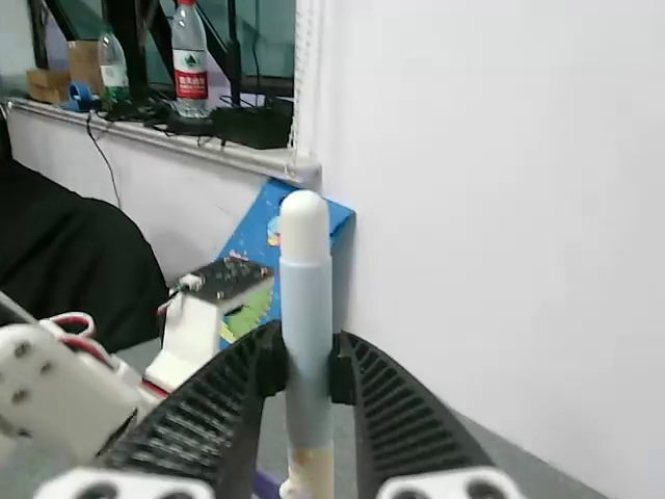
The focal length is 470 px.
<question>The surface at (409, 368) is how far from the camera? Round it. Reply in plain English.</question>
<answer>Around 25 in.</answer>
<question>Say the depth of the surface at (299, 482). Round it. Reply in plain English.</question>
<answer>It's roughly 5 in from the lens.</answer>
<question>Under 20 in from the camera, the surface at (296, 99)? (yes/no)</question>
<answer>No.</answer>
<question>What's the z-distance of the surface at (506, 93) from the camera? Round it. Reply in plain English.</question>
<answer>That's 19 in.</answer>
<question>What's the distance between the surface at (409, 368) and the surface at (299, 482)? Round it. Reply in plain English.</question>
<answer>About 21 in apart.</answer>
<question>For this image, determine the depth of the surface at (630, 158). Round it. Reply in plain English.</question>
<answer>It's 16 in away.</answer>
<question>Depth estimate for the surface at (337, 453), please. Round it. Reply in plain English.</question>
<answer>The depth is 20 in.</answer>
